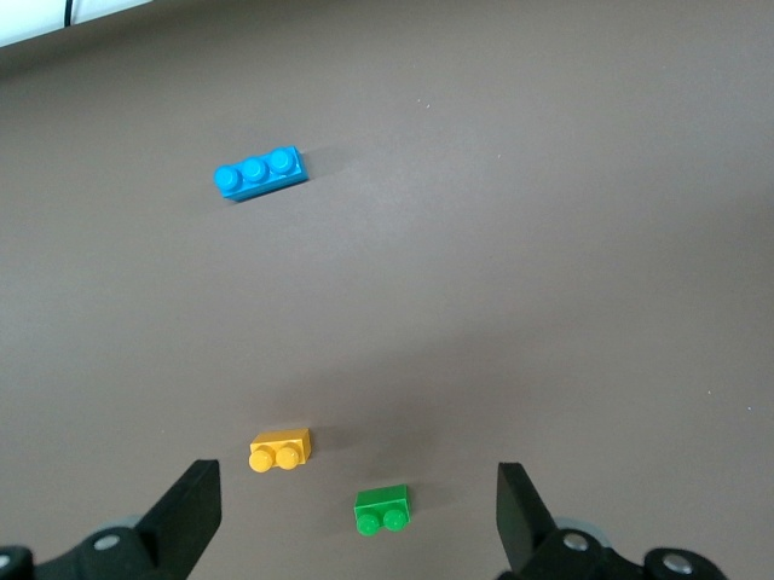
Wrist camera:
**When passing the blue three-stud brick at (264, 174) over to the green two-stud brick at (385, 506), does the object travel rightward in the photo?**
yes

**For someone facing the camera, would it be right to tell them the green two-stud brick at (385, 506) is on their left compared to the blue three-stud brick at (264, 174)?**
yes

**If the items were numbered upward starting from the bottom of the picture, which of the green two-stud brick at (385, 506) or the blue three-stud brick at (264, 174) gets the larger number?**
the blue three-stud brick

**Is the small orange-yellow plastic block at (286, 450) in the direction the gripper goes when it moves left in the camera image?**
yes

